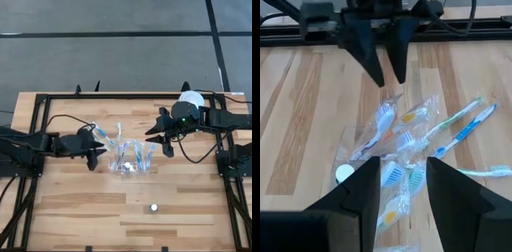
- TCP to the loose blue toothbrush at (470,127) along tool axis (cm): 28.4
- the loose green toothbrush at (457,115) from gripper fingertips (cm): 34.9
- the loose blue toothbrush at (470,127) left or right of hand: right
